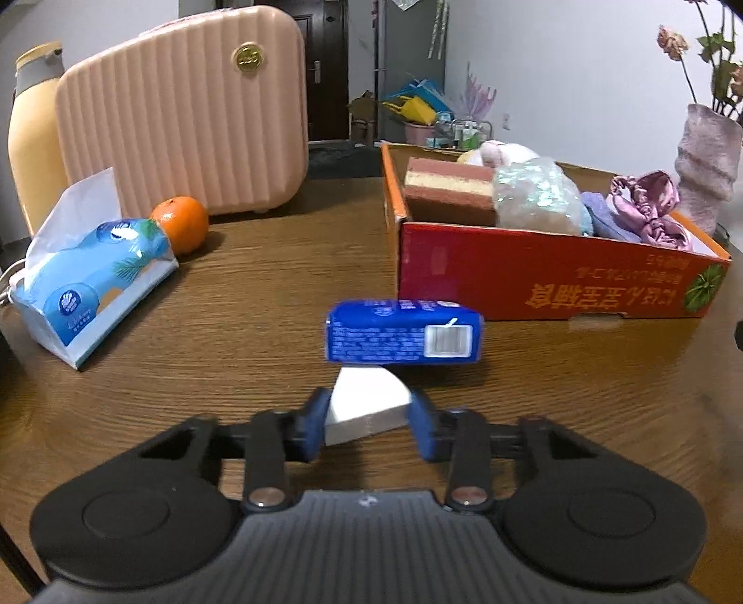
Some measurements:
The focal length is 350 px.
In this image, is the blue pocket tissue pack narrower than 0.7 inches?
no

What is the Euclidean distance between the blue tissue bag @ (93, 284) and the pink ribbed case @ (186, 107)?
8.0 inches

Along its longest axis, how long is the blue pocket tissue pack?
3.0 inches

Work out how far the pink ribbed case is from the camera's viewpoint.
10.7 inches

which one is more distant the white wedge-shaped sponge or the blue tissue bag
the blue tissue bag

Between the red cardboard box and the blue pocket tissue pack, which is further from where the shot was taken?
the red cardboard box

